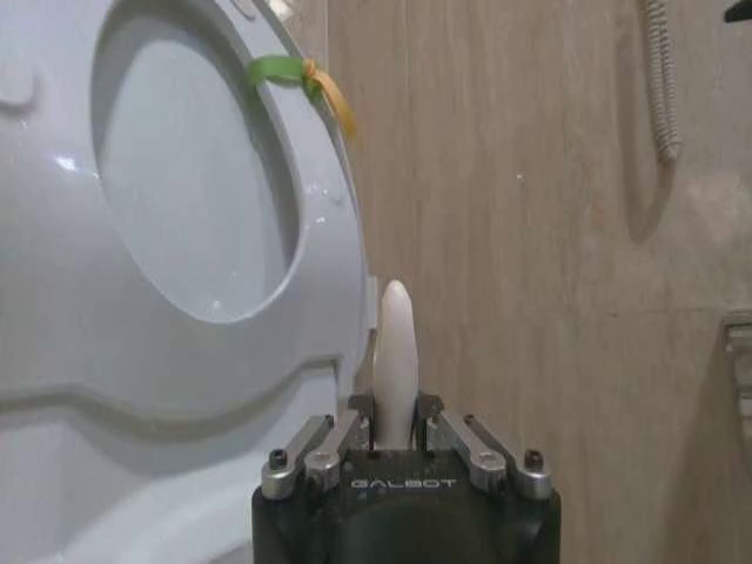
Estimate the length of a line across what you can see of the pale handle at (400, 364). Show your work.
True size ≈ 2.4 cm
Edge pixels: (373, 364), (418, 364)
Size in the image = 418 − 373 = 45 px
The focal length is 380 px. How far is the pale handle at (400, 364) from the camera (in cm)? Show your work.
Distance from the camera = focal length × true size / size in the image = 380 × 2.4 / 45 = 20.3 cm
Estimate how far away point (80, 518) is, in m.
0.288
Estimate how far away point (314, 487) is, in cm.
12.8
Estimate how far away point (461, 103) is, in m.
0.746
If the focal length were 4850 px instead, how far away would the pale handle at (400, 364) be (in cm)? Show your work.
Distance from the camera = focal length × true size / size in the image = 4850 × 2.4 / 45 = 258.7 cm
